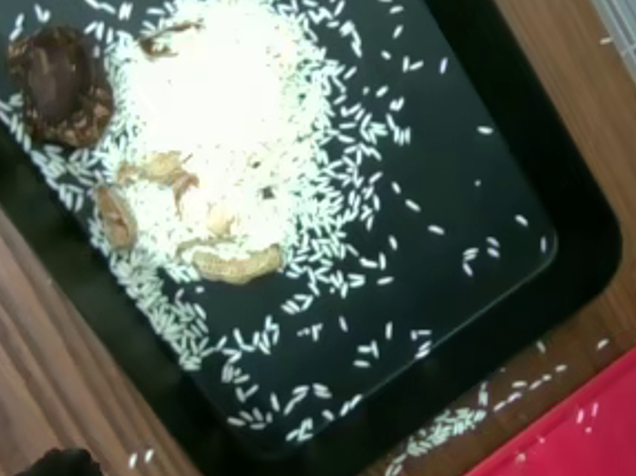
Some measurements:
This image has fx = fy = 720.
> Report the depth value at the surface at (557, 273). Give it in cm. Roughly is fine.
Roughly 31 cm from the viewpoint.
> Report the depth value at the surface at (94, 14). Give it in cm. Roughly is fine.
Roughly 29 cm from the viewpoint.
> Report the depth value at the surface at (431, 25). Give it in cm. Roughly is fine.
Roughly 31 cm from the viewpoint.
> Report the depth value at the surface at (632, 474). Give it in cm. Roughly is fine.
Roughly 33 cm from the viewpoint.
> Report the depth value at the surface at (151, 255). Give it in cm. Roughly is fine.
Roughly 30 cm from the viewpoint.
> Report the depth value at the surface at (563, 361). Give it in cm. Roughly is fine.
Roughly 32 cm from the viewpoint.
